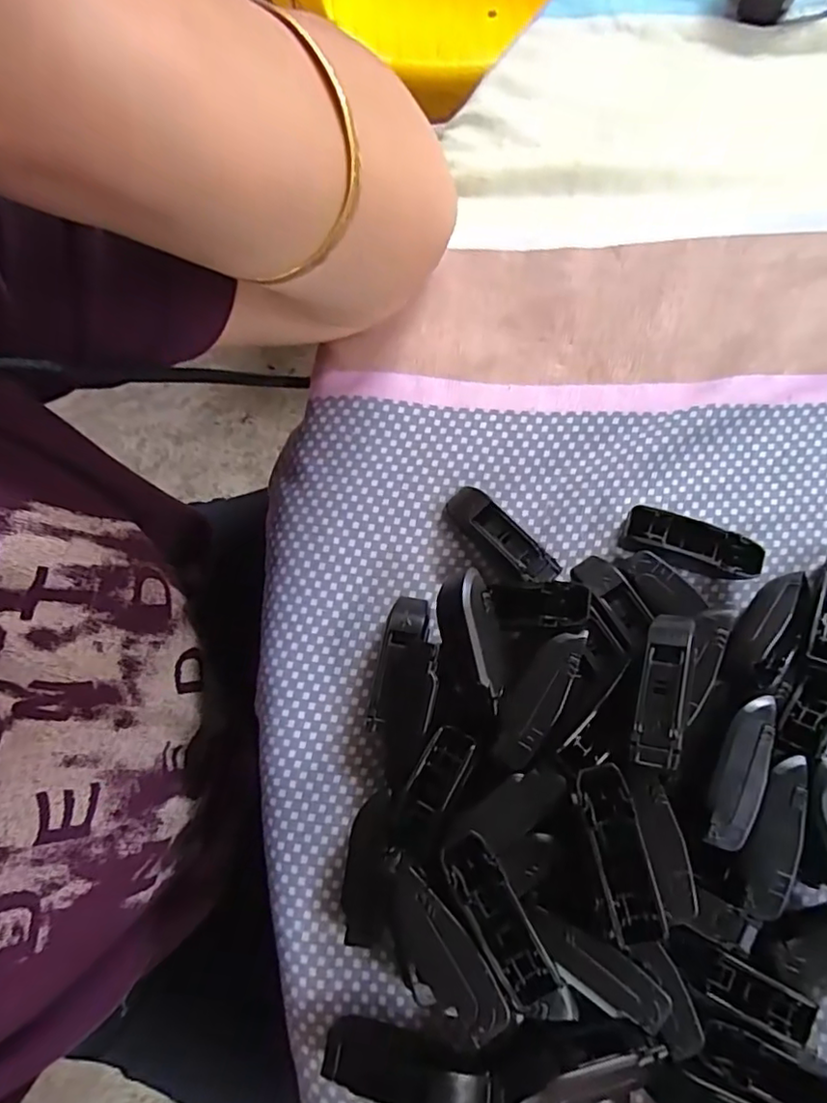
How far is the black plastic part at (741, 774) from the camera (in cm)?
21.1
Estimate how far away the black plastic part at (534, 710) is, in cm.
21.4
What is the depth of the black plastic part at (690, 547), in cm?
24.9
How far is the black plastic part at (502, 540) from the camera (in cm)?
25.1
